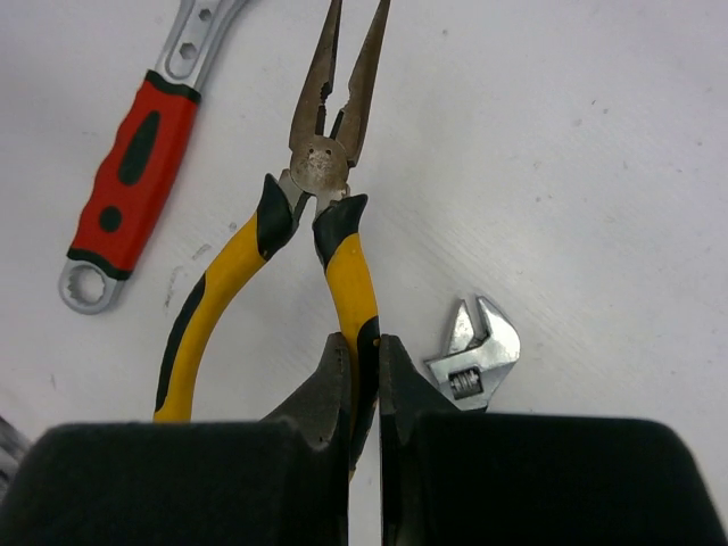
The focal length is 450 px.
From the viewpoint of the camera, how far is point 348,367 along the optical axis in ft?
0.373

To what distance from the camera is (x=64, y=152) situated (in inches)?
9.53

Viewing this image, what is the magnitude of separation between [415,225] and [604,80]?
125mm

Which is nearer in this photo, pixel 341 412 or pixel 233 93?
pixel 341 412

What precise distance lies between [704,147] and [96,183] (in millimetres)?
318

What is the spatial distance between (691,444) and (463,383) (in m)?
0.130

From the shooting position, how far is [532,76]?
0.233m

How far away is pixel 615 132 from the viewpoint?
0.765 ft

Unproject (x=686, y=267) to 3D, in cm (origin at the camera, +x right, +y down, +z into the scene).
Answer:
(16.8, -0.4, 23.5)

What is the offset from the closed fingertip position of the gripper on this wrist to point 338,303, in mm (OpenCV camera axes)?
(-7, -15, -13)

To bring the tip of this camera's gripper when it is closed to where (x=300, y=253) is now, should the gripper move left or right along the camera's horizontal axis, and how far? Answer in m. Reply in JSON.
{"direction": "left", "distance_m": 0.035}

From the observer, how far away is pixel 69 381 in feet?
0.810

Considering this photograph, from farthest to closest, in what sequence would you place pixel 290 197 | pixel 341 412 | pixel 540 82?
1. pixel 540 82
2. pixel 290 197
3. pixel 341 412

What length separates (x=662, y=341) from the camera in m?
0.237

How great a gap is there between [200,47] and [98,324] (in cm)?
15.9

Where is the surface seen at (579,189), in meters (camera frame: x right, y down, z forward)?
(0.111, -0.046, 0.235)

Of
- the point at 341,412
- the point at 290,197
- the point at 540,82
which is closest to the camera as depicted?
the point at 341,412

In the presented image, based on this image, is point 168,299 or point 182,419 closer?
point 182,419

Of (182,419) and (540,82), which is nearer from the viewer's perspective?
(182,419)

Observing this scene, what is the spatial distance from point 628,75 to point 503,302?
0.135 metres

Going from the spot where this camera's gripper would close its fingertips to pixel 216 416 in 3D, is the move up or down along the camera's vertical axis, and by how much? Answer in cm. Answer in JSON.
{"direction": "down", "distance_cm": 5.4}

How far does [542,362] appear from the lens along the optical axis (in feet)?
0.784

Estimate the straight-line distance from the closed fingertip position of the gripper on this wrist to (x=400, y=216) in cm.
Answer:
10.6

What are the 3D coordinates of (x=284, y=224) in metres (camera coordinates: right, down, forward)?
(-0.026, -0.016, 0.136)

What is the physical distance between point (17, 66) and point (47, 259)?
0.106 meters

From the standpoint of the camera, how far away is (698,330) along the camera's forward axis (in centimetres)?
23.6

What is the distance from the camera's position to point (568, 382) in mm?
239
